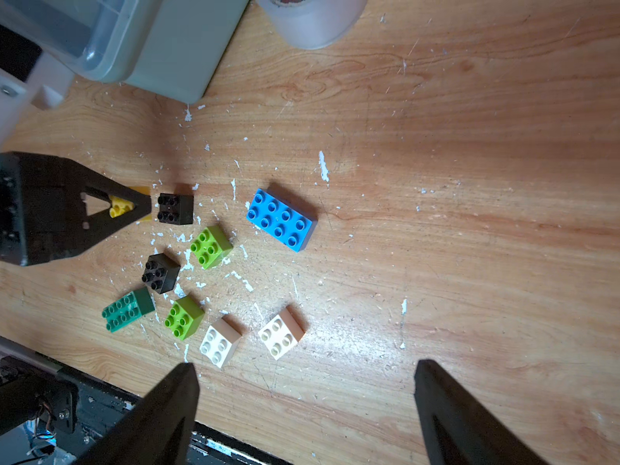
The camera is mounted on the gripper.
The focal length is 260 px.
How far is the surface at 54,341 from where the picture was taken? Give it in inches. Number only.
16.1
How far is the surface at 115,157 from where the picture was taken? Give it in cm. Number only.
33.9
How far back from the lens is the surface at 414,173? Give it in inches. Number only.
8.8
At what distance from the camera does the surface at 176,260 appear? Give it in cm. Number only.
31.8
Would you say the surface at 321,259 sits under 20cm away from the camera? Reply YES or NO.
NO.
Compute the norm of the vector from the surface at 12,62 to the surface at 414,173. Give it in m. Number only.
0.297
